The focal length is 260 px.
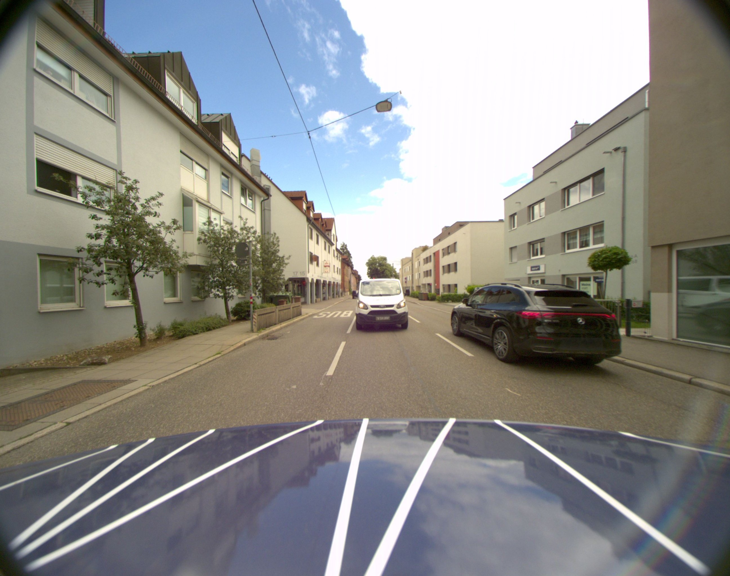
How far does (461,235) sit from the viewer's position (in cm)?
3364

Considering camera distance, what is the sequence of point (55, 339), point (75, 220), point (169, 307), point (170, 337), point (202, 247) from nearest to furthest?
1. point (55, 339)
2. point (75, 220)
3. point (170, 337)
4. point (169, 307)
5. point (202, 247)

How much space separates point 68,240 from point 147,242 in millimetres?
1888

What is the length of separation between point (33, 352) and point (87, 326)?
4.00 feet

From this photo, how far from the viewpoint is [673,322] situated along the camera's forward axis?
6700mm

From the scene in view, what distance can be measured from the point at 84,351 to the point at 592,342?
1143 cm

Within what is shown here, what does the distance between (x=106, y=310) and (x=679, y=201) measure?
15.9 m

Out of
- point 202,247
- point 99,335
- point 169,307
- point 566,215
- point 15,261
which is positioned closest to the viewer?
point 15,261

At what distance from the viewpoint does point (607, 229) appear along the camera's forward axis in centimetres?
1305

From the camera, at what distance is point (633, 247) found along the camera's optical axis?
11.8 m

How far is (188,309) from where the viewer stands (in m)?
11.0

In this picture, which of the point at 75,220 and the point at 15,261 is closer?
the point at 15,261

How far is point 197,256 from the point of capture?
10.7 meters

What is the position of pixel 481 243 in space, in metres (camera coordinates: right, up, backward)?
(13.59, 5.58, -30.31)

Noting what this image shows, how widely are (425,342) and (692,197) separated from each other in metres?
7.27

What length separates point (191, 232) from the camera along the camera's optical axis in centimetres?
1053

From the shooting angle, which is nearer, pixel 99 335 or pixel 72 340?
pixel 72 340

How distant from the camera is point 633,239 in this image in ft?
38.5

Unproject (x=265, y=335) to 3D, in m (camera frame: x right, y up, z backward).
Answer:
(-3.74, -1.64, -9.52)

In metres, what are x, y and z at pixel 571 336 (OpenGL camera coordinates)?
(3.00, -0.66, -3.75)

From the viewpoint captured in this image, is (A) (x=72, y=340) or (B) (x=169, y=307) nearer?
(A) (x=72, y=340)

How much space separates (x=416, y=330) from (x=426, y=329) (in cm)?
62

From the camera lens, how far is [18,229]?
5725 mm
